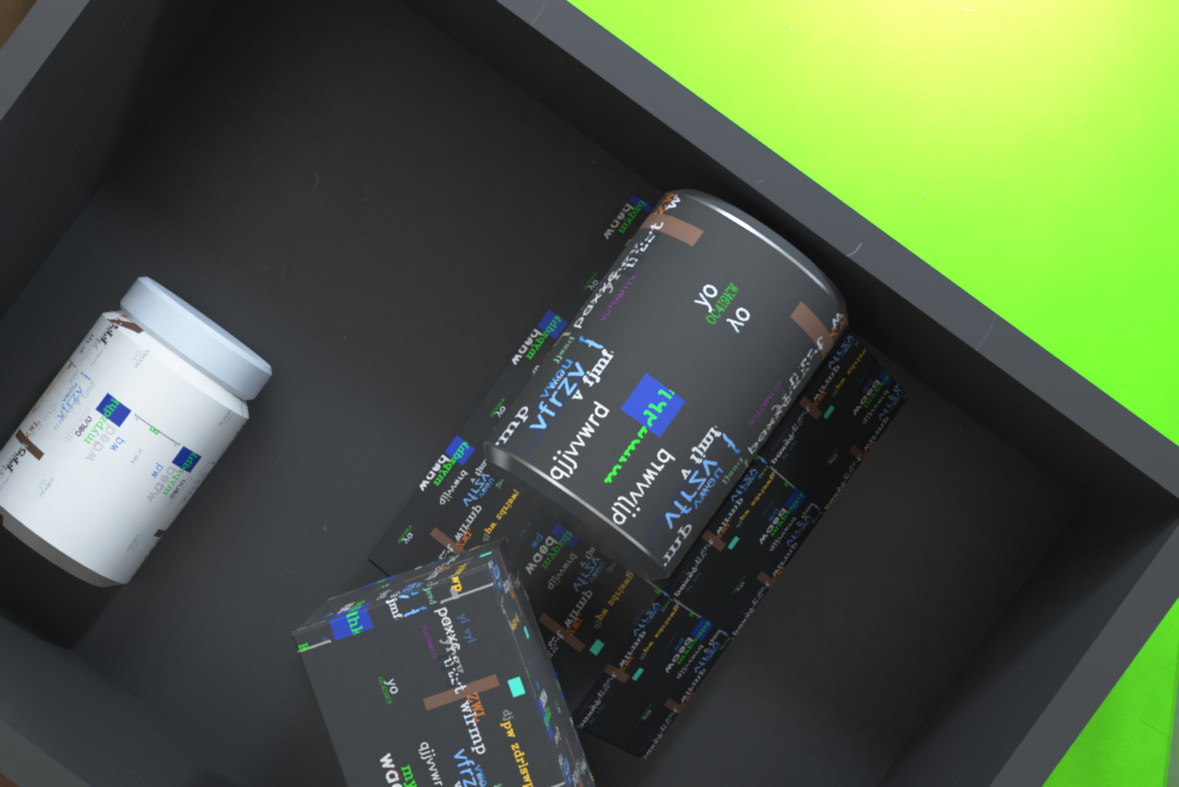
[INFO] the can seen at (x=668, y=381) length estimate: 0.116 meters.
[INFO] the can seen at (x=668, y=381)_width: 0.072 meters.
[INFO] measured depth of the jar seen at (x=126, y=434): 0.876 meters.
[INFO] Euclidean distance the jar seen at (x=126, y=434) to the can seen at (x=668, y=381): 0.217 meters.
